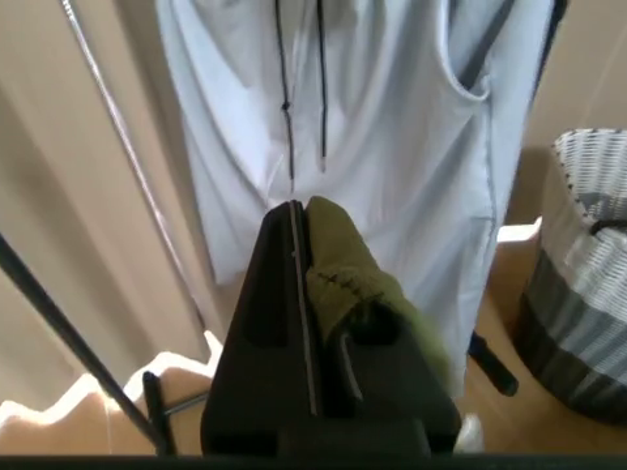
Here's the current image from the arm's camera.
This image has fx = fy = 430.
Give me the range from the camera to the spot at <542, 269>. Looks like 34.8 in.
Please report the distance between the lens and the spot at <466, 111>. Somewhere near 15.0 in.
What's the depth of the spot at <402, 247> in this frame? Estimated at 21.0 in.
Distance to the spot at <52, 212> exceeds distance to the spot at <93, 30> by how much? Approximately 7.4 in.
